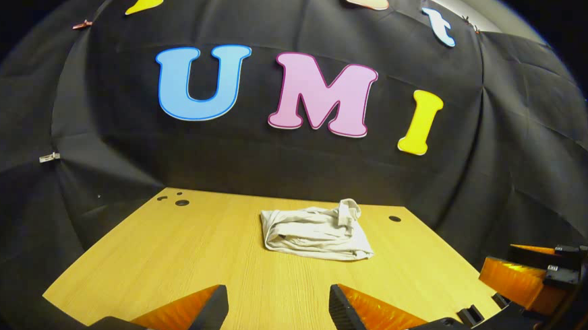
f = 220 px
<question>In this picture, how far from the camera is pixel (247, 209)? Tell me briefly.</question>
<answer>Roughly 73.9 centimetres from the viewpoint.</answer>
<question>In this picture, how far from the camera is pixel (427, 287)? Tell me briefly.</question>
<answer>Roughly 41.6 centimetres from the viewpoint.</answer>
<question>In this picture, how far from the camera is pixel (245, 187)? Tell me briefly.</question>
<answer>Roughly 81.8 centimetres from the viewpoint.</answer>
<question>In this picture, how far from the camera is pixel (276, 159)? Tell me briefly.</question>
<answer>Roughly 77.0 centimetres from the viewpoint.</answer>
